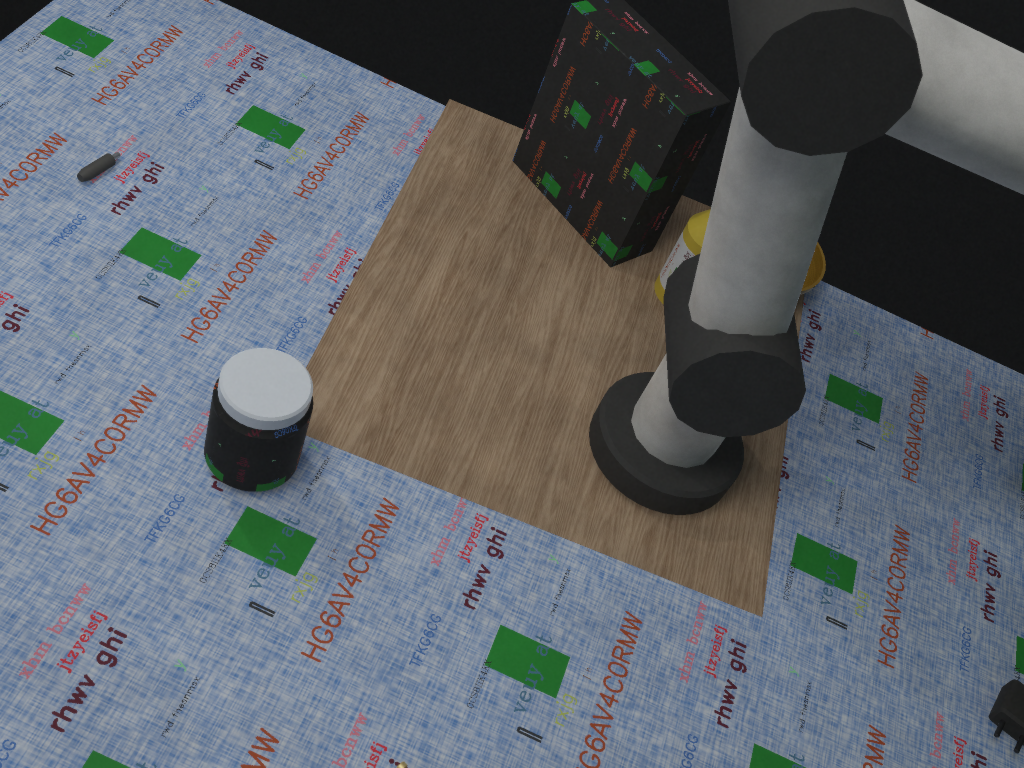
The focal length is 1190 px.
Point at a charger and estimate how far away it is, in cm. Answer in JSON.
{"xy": [1010, 712], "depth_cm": 97.8}
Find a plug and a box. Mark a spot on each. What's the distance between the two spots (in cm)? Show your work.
Plug: pixel (97, 167), depth ≈ 108.2 cm
Box: pixel (617, 128), depth ≈ 113.8 cm
Offset in the image plane ≈ 48.0 cm
Depth offset = 113.8 - 108.2 = 5.6 cm
Total distance = √(offset in the image plane² + depth offset²) = √(48.0² + 5.6²) = 48.3 cm
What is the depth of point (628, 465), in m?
1.010
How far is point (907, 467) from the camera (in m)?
1.156
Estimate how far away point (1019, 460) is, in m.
1.209
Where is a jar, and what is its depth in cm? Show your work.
Location: (258, 419)
Edge pixels: (240, 489), (275, 350)
Apparent size = √((275 - 240)² + (489 - 350)²) = 143 px
True size ≈ 11.2 cm
Depth = focal length · true size / apparent size = 1190 · 11.2 / 143 = 93.2 cm
